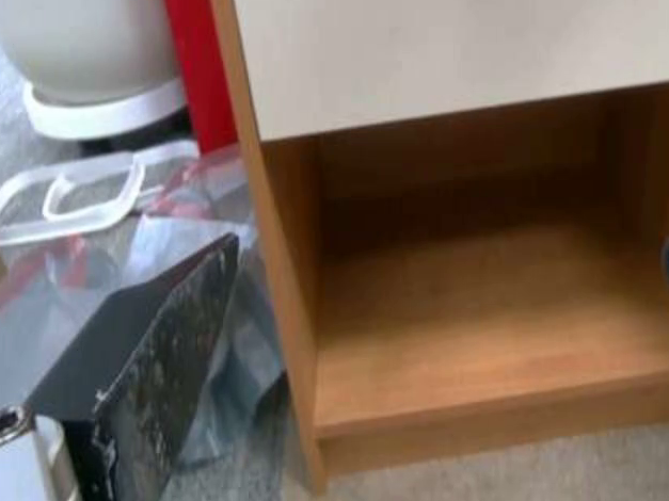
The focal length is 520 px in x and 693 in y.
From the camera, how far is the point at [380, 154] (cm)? 68.0 cm
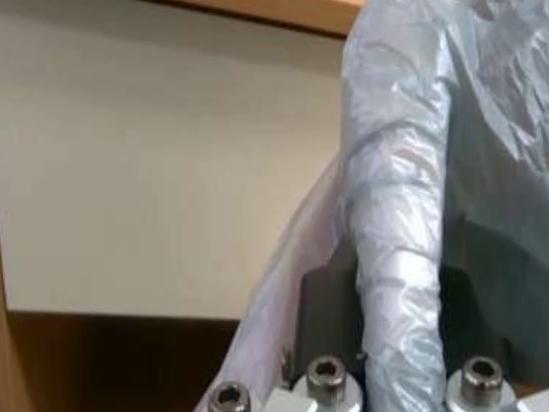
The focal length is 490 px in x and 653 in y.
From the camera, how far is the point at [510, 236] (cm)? 14.2 cm
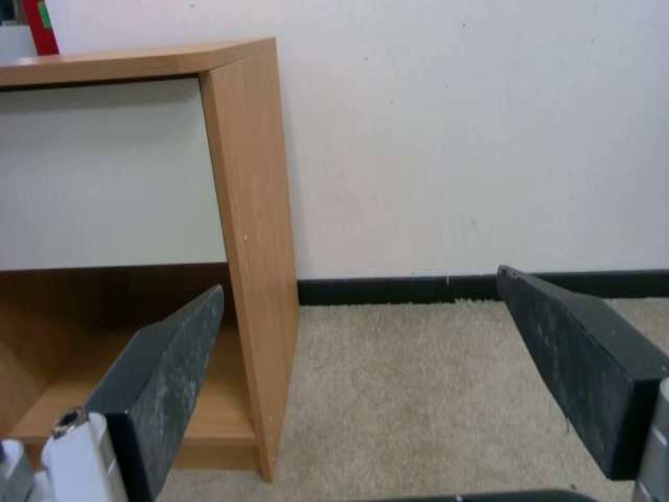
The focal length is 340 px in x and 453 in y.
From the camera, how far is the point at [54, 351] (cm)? 57.7 cm
